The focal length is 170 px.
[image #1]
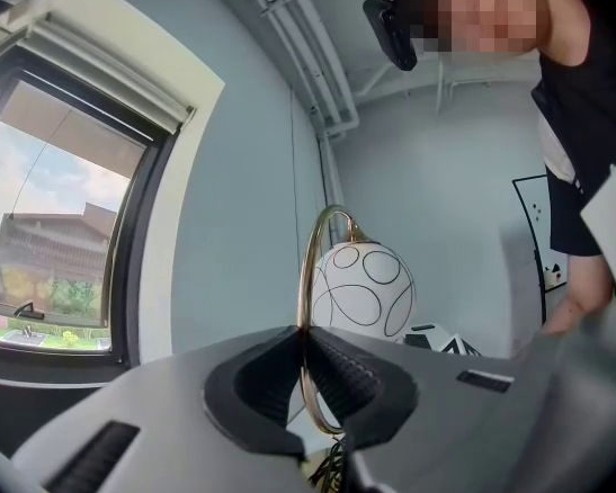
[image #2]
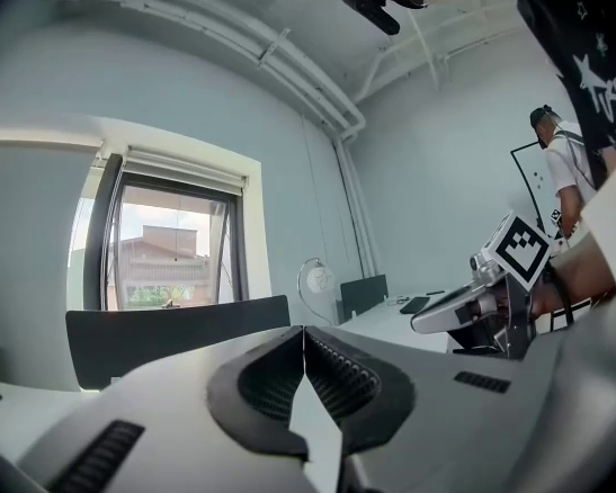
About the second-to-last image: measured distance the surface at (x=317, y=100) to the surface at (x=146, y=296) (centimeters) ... 187
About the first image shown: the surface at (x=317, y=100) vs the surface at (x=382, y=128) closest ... surface at (x=317, y=100)
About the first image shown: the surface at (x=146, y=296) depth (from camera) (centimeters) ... 23
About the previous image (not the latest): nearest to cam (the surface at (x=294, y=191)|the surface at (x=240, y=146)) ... surface at (x=240, y=146)
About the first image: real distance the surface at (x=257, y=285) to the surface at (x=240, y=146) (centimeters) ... 40
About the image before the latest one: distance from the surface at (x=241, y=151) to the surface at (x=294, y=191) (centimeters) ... 37
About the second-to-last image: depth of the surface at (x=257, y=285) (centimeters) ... 42
